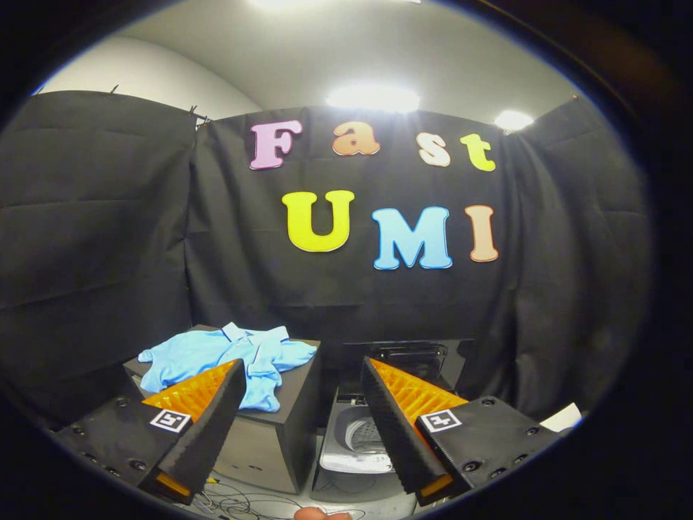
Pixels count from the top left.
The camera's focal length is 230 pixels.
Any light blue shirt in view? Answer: yes
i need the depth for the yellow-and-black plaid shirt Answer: I'd need a view that shows the yellow-and-black plaid shirt, and this one doesn't.
